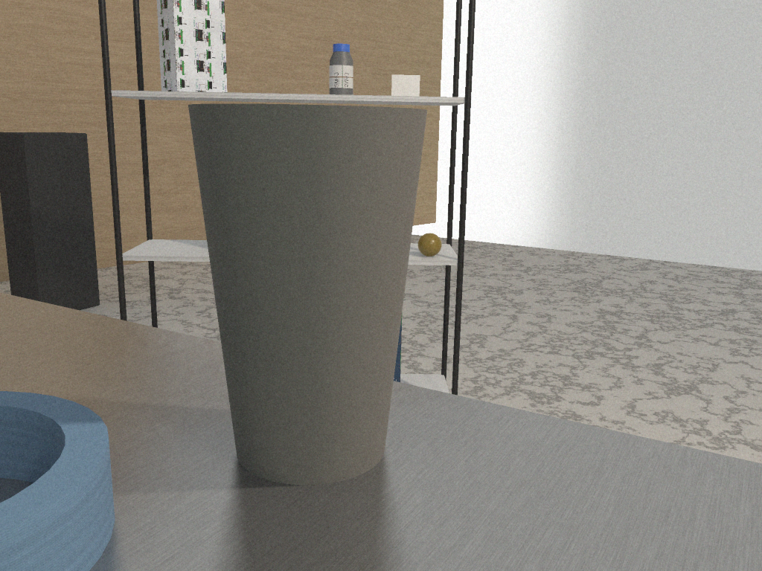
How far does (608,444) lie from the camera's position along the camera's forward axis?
242 mm

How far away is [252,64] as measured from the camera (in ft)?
14.05

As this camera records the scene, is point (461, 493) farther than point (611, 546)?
Yes

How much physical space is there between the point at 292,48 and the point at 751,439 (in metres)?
3.64

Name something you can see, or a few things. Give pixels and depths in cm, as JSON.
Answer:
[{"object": "cup", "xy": [308, 275], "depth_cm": 18.9}]

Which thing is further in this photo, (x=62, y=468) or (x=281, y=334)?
(x=281, y=334)

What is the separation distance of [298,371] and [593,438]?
0.12 meters

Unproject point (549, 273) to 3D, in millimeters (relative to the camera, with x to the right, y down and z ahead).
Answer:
(954, -69, 3894)

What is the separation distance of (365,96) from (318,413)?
101.1 centimetres

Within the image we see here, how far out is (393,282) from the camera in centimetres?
20.5

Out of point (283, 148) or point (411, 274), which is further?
point (411, 274)

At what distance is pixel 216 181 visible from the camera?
0.19 metres

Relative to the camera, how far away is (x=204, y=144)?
0.19 metres

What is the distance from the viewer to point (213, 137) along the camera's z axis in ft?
0.61

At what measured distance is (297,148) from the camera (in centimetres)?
17.8

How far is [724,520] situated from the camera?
0.20 metres

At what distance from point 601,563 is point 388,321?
0.286 feet

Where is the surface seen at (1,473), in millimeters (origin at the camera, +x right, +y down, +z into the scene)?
(-117, 58, 211)
